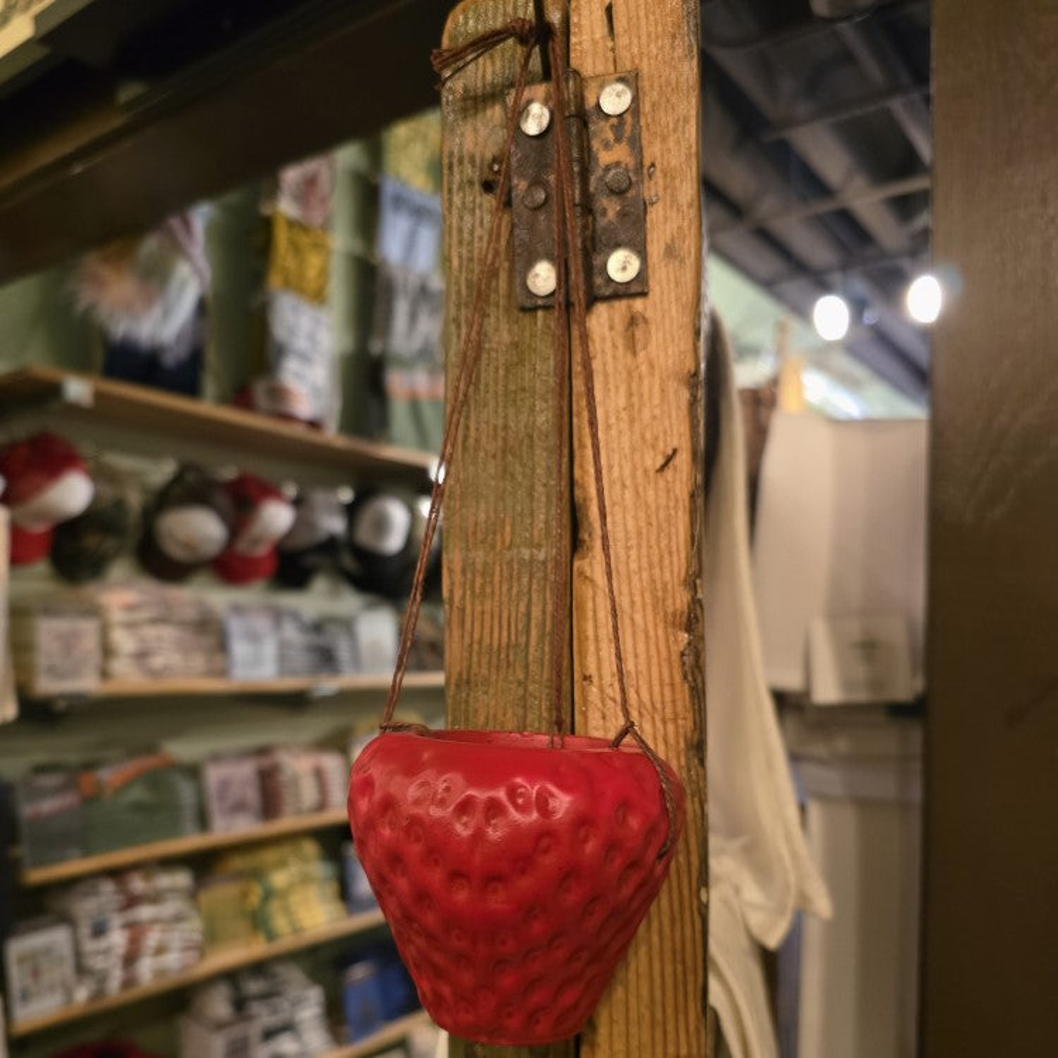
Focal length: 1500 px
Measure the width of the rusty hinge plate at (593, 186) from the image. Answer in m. 0.045
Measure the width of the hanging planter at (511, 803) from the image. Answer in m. 0.095
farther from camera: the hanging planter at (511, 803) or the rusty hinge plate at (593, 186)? rusty hinge plate
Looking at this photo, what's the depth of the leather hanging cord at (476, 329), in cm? 50.3
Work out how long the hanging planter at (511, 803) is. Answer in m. 0.304
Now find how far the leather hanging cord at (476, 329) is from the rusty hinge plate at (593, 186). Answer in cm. 6.6
